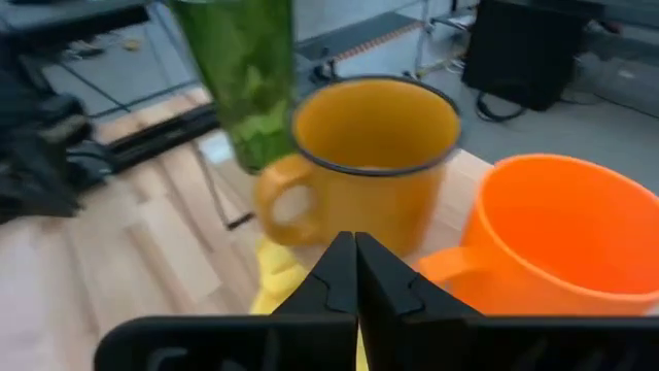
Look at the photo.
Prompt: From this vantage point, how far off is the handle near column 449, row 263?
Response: about 6.1in

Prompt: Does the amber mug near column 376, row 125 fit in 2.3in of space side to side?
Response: no

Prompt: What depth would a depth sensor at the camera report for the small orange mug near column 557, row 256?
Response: about 7.8in

